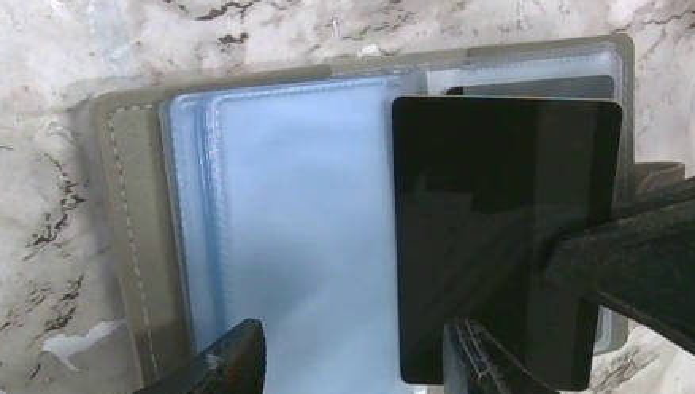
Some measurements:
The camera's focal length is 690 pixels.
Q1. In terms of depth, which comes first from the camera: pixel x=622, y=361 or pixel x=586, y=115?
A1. pixel x=586, y=115

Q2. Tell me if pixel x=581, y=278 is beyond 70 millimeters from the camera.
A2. yes

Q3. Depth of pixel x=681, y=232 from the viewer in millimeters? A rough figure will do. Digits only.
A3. 154

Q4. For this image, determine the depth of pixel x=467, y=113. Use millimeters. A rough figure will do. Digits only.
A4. 165

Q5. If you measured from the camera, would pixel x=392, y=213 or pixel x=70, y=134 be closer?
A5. pixel x=70, y=134

